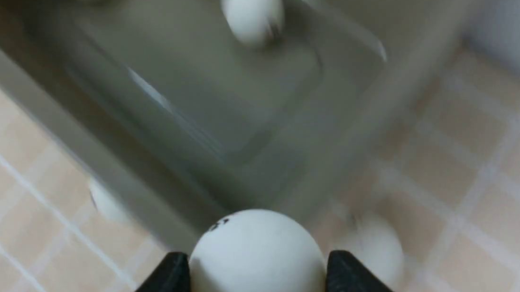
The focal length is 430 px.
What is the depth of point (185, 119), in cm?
29.6
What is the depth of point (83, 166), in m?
0.197
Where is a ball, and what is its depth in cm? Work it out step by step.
Location: (254, 11)
Edges: (226, 21), (284, 21)
Size in pixels = 284 − 226 = 58 px
Actual size ≈ 4.1 cm
Distance = focal length × actual size ÷ size in pixels = 430 × 4.1 ÷ 58 = 30.4 cm
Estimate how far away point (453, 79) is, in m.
0.297
